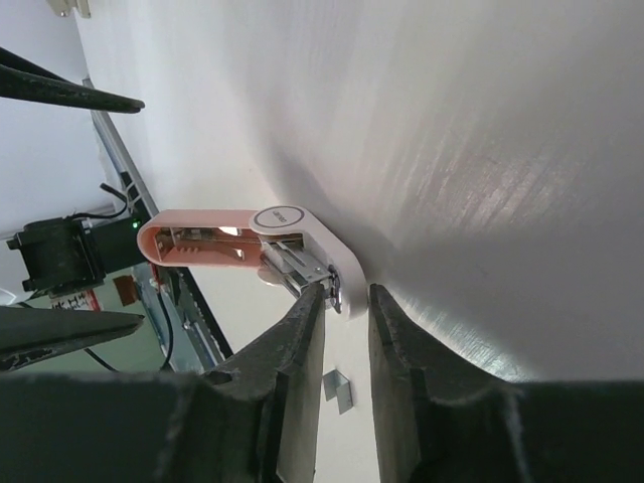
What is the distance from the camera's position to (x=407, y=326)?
10.1 cm

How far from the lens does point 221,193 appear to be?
285mm

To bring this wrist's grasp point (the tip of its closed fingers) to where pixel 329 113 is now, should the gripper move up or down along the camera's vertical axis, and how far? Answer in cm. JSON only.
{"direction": "up", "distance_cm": 6.2}

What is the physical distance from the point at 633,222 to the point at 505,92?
0.038 metres

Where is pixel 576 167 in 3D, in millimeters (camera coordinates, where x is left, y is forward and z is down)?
(-51, 84, -15)

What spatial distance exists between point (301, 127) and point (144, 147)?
0.345 metres

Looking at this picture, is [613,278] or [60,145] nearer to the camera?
[613,278]

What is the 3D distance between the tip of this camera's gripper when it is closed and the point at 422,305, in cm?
2.6

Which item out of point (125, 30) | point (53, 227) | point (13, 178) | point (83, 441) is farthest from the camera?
point (13, 178)

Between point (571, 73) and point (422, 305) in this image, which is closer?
point (571, 73)

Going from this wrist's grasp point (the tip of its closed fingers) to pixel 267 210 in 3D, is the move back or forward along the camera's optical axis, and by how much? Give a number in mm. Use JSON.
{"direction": "forward", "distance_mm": 40}

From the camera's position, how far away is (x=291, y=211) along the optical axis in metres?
0.187

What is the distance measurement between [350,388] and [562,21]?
17.8cm

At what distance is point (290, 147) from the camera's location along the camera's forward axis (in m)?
0.186

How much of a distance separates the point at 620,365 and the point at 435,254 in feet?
0.180

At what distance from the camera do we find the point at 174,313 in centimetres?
62.2

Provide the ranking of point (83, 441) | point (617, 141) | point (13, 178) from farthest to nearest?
point (13, 178), point (617, 141), point (83, 441)

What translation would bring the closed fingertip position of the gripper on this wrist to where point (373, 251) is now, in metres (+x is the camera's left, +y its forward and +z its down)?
(-0.011, 0.006, -0.014)

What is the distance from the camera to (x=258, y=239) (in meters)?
0.186

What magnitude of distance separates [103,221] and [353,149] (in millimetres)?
513

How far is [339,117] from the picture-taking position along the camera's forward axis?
0.485 ft

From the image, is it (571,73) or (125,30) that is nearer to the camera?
(571,73)

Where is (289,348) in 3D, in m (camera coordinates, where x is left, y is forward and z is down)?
(0.007, 0.089, 0.022)

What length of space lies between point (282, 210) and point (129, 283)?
1010 millimetres

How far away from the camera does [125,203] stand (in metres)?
0.601

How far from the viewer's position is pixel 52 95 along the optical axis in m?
0.151

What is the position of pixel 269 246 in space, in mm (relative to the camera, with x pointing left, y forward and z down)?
(21, 178, 2)
